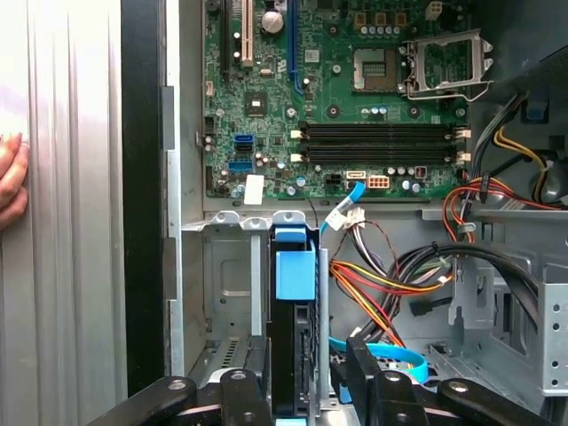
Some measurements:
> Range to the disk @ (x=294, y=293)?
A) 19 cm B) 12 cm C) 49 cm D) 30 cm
A) 19 cm
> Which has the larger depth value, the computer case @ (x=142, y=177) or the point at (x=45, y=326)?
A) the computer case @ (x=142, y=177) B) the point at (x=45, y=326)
B) the point at (x=45, y=326)
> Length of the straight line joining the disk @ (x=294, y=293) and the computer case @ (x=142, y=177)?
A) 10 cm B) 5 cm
A) 10 cm
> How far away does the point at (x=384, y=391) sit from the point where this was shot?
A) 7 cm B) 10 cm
B) 10 cm
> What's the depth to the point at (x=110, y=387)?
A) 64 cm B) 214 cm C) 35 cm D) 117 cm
C) 35 cm
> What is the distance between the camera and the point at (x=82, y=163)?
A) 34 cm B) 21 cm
A) 34 cm
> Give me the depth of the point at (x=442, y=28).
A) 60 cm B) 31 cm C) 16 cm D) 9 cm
B) 31 cm
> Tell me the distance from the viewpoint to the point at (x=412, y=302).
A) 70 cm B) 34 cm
B) 34 cm
